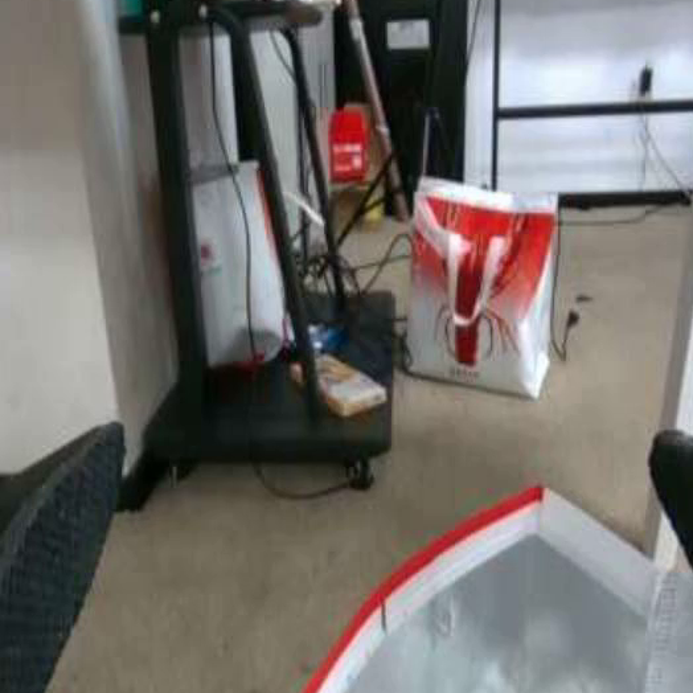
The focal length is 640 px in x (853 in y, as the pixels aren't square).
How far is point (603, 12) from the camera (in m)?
2.545
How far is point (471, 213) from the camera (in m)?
1.251
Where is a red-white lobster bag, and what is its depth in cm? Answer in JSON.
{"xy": [480, 312], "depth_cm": 125.3}
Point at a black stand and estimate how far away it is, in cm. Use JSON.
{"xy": [220, 415], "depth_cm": 108.5}
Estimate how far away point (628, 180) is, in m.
2.714
